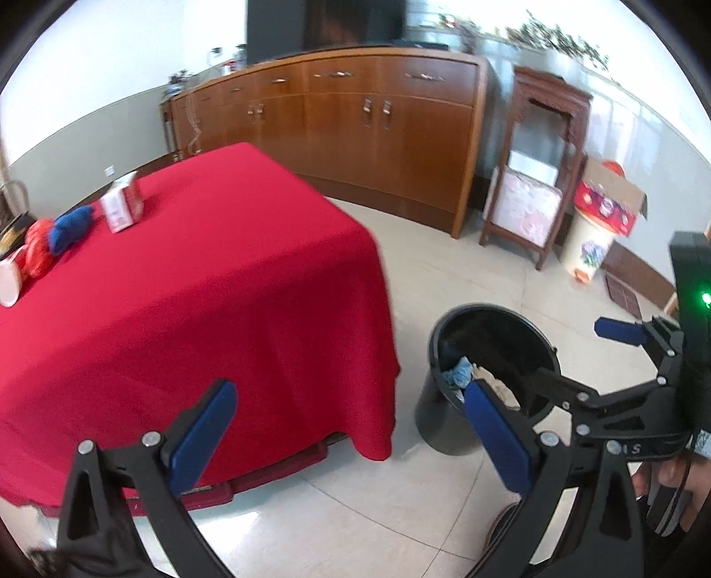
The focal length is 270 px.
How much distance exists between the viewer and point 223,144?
1.450 m

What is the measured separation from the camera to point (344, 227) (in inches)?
7.84

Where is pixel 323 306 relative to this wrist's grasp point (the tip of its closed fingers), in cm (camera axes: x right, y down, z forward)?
(-1.8, -3.3, 7.7)

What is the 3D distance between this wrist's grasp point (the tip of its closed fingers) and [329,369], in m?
0.142

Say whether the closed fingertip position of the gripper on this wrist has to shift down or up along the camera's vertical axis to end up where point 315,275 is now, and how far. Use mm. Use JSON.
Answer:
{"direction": "up", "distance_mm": 54}

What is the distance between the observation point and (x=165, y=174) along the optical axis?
40.0 centimetres

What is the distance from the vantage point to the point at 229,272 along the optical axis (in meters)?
0.166

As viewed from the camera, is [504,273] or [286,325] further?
[504,273]

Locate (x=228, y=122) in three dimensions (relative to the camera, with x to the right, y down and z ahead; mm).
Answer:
(-747, -1137, 1304)

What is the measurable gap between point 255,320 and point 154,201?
0.274 meters

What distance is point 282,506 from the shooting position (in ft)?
1.294

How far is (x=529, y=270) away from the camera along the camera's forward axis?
0.922 m

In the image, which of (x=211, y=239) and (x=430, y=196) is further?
(x=430, y=196)

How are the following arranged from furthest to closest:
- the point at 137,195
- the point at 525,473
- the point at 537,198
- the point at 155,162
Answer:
the point at 155,162 → the point at 537,198 → the point at 137,195 → the point at 525,473

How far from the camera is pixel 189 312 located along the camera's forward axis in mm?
156

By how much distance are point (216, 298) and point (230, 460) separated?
0.260 m

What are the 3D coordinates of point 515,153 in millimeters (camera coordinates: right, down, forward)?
(703, -628, 847)

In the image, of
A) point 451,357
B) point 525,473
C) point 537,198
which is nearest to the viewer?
point 525,473

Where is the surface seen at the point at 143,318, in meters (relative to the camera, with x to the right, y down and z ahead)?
(-0.135, 0.010, 0.143)

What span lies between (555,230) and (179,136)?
2.618 meters

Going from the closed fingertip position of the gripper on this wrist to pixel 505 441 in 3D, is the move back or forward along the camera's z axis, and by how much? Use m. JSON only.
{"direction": "back", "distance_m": 0.060}

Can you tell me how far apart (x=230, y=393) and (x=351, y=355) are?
0.162m

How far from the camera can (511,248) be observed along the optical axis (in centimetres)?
102.9

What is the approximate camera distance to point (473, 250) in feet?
3.275

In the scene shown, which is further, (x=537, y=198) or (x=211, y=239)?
(x=537, y=198)

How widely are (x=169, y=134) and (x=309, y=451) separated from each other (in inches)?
113.00
